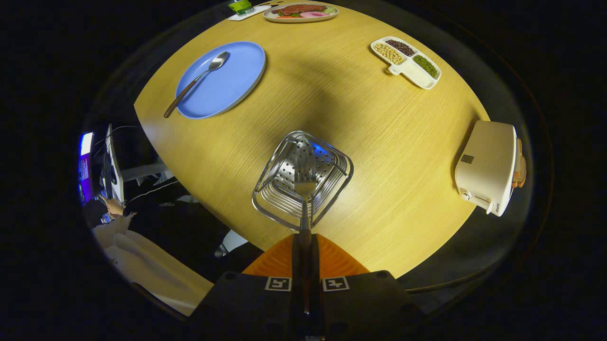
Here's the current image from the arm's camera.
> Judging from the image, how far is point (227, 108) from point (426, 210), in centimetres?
45.0 centimeters
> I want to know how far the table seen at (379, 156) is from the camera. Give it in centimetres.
24.0 centimeters
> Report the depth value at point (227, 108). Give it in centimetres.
20.4 centimeters
